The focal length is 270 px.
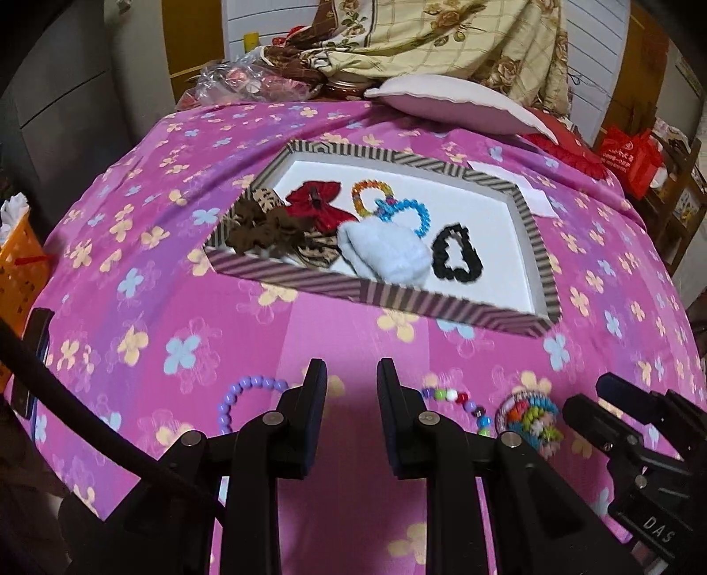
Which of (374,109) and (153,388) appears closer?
(153,388)

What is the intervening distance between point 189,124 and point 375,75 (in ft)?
1.787

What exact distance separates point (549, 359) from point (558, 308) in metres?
0.051

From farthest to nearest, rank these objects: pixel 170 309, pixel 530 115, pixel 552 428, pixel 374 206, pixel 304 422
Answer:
pixel 530 115 > pixel 374 206 > pixel 170 309 > pixel 552 428 > pixel 304 422

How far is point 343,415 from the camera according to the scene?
0.180 meters

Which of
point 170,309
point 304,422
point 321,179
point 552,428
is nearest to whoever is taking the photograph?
point 304,422

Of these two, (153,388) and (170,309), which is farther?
(170,309)

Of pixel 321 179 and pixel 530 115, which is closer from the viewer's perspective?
pixel 321 179

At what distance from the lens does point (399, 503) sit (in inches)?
5.66

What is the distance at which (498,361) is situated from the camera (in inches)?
8.15

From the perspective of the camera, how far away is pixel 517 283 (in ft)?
0.838

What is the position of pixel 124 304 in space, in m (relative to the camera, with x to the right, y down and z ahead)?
(-0.249, 0.008, 0.217)

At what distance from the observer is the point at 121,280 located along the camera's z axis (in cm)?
23.2

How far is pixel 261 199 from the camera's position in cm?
27.0

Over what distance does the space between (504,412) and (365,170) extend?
0.339 metres

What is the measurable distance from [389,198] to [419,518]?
12.54 inches

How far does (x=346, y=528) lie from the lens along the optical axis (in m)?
0.132

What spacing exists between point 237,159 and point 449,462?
0.419m

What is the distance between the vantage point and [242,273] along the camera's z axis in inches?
9.21

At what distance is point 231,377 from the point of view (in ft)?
0.622

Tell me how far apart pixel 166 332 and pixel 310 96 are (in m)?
0.807

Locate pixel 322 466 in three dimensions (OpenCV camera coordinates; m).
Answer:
(-0.021, 0.115, 0.158)

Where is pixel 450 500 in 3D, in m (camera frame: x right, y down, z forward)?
(0.022, 0.046, 0.046)
